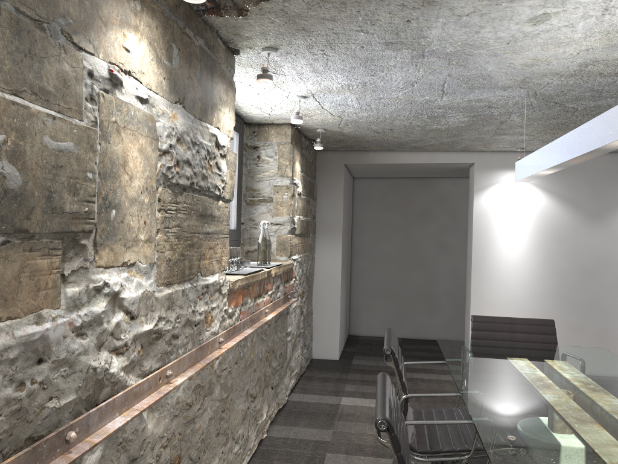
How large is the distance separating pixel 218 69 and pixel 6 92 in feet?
4.45

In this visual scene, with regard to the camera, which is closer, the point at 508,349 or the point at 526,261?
the point at 508,349

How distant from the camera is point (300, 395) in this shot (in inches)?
168

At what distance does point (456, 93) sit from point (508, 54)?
2.39 ft

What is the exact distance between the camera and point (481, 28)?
7.08 feet

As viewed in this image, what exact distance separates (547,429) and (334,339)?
387 cm

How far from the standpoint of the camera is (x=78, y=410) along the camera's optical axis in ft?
4.31

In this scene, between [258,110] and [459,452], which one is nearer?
[459,452]

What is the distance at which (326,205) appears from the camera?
5513 millimetres

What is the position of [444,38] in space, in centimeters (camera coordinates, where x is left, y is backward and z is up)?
(-58, -229, 82)

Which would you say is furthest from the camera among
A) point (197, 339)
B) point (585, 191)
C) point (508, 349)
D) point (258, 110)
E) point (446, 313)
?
point (446, 313)

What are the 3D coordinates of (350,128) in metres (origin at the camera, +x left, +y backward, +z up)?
(-0.33, -4.33, 0.83)

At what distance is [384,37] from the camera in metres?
2.30

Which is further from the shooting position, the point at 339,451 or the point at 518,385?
the point at 339,451

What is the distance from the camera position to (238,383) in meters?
2.77

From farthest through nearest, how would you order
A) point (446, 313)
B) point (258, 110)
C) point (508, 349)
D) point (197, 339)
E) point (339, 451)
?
point (446, 313), point (258, 110), point (339, 451), point (508, 349), point (197, 339)

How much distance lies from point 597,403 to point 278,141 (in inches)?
114

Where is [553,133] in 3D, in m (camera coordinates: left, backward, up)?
(-1.95, -4.27, 0.79)

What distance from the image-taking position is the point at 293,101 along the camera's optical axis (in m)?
3.47

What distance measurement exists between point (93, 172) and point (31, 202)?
0.25 metres

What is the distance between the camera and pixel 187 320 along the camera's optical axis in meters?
2.02

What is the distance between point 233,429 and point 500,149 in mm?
3757

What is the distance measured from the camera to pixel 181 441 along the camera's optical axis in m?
2.04
